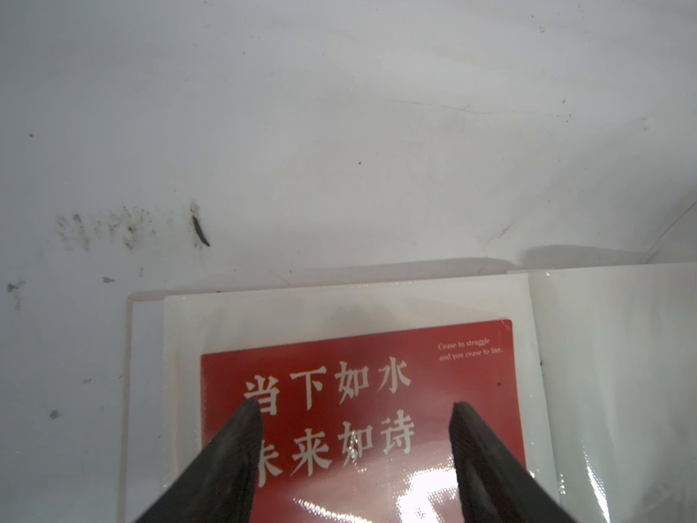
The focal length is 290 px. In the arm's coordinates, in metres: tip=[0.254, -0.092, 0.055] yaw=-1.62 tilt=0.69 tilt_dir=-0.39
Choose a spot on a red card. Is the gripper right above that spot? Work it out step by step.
Red card: at (471, 376)
Where the gripper would land: (345, 395)
Offset right in the image ≈ 0.061 m
Offset up in the image ≈ 0.004 m
Image right, in the arm's axes = (cos(yaw), sin(yaw)) = (cos(-1.62), sin(-1.62)) = (-0.049, -0.999)
Image up, in the arm's axes = (-sin(yaw), cos(yaw)) = (0.999, -0.049)
Move = offset right × image right + offset up × image up = 0.061 × (-0.049, -0.999) + 0.004 × (0.999, -0.049) = (0.001, -0.061) m
Goal = tip + move = (0.254, -0.092) + (0.001, -0.061) = (0.255, -0.153) m
Length of the move = √(0.001² + (-0.061)²) = 0.061 m
Lined up (within 0.02 m)? 0.061 ≥ 0.02, so no
